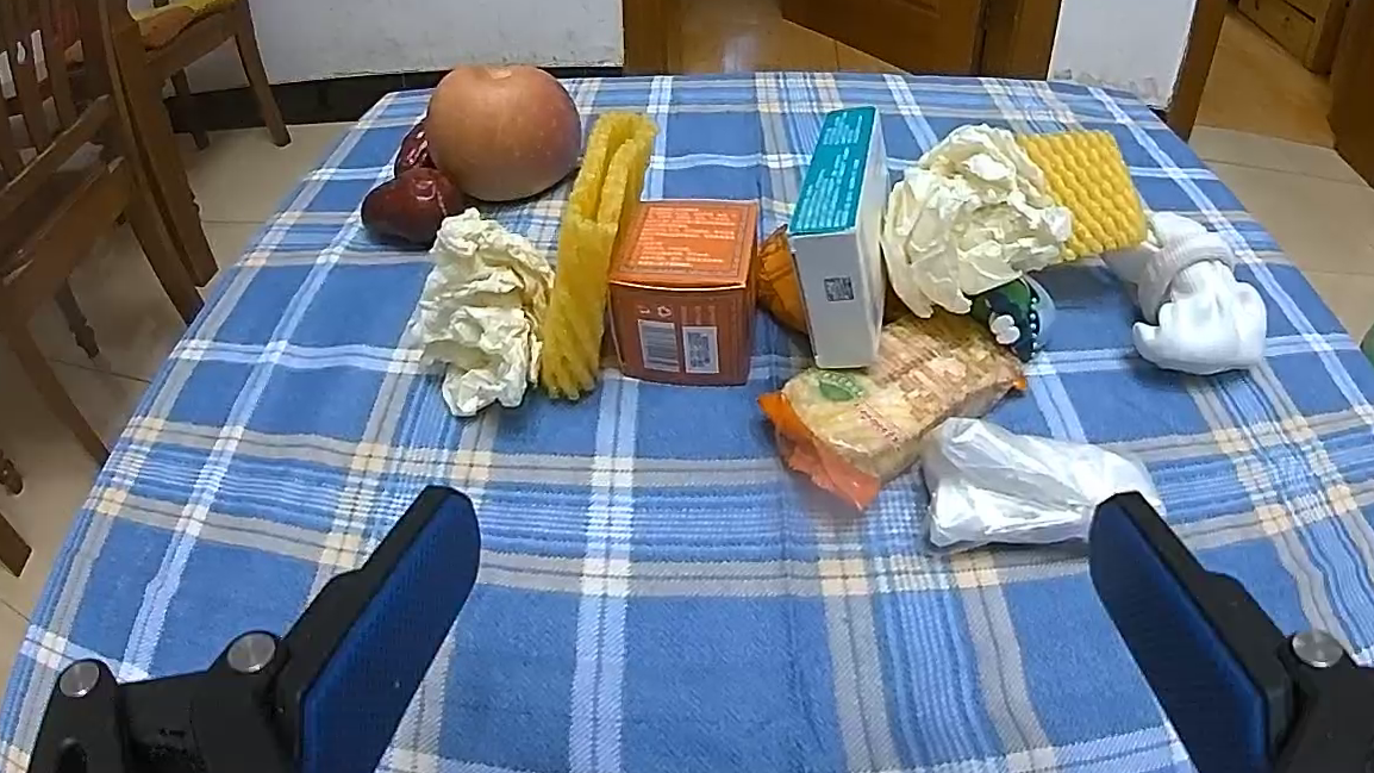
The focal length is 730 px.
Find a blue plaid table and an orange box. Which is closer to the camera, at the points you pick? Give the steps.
Blue plaid table: pixel (679, 640), depth ~ 17.5 cm
Orange box: pixel (685, 306), depth ~ 22.9 cm
Compare the depths: 17.5 < 22.9
Answer: blue plaid table
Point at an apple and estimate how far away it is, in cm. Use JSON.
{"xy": [506, 133], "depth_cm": 31.1}
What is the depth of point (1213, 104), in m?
2.09
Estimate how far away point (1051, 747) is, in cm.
15.0
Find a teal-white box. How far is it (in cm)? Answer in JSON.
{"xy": [845, 241], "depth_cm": 20.0}
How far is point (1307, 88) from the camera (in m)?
2.44
